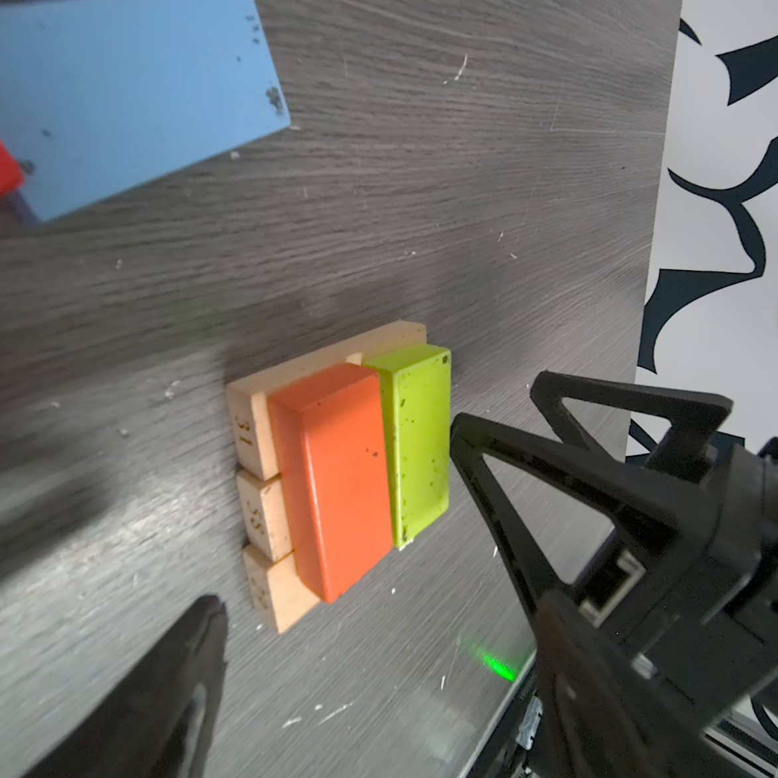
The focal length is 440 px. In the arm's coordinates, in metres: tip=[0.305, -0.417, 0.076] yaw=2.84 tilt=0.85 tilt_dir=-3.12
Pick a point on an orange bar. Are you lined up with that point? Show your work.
Orange bar: at (337, 484)
Where the gripper would land if it went straight down: (227, 518)
Gap right in the picture ≈ 0.018 m
Gap up in the picture ≈ 0.014 m
Picture right, in the arm's axes = (cos(yaw), sin(yaw)) = (cos(2.84), sin(2.84)) = (-0.955, 0.297)
Picture up, in the arm's axes = (-sin(yaw), cos(yaw)) = (-0.297, -0.955)
Move = gap right * picture right + gap up * picture up = 0.018 * (-0.955, 0.297) + 0.014 * (-0.297, -0.955) = (-0.021, -0.008) m
Target = tip + move = (0.305, -0.417) + (-0.021, -0.008) = (0.284, -0.425) m
Length of the move = sqrt((-0.021)^2 + (-0.008)^2) = 0.022 m
Lined up (within 0.02 m)? 0.022 >= 0.02, so no
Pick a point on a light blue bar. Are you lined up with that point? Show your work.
Light blue bar: at (110, 92)
Where the gripper would land if it went straight down: (227, 518)
Gap right in the picture ≈ -0.025 m
Gap up in the picture ≈ 0.098 m
Picture right, in the arm's axes = (cos(yaw), sin(yaw)) = (cos(2.84), sin(2.84)) = (-0.955, 0.297)
Picture up, in the arm's axes = (-sin(yaw), cos(yaw)) = (-0.297, -0.955)
Move = gap right * picture right + gap up * picture up = -0.025 * (-0.955, 0.297) + 0.098 * (-0.297, -0.955) = (-0.005, -0.101) m
Target = tip + move = (0.305, -0.417) + (-0.005, -0.101) = (0.300, -0.518) m
Length of the move = sqrt((-0.005)^2 + (-0.101)^2) = 0.101 m
Lined up (within 0.02 m)? 0.101 >= 0.02, so no
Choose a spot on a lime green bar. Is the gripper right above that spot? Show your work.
Lime green bar: at (416, 435)
Where the gripper would land if it went straight down: (227, 518)
Gap right in the picture ≈ 0.048 m
Gap up in the picture ≈ 0.019 m
Picture right, in the arm's axes = (cos(yaw), sin(yaw)) = (cos(2.84), sin(2.84)) = (-0.955, 0.297)
Picture up, in the arm's axes = (-sin(yaw), cos(yaw)) = (-0.297, -0.955)
Move = gap right * picture right + gap up * picture up = 0.048 * (-0.955, 0.297) + 0.019 * (-0.297, -0.955) = (-0.051, -0.004) m
Target = tip + move = (0.305, -0.417) + (-0.051, -0.004) = (0.254, -0.421) m
Length of the move = sqrt((-0.051)^2 + (-0.004)^2) = 0.051 m
Lined up (within 0.02 m)? 0.051 >= 0.02, so no
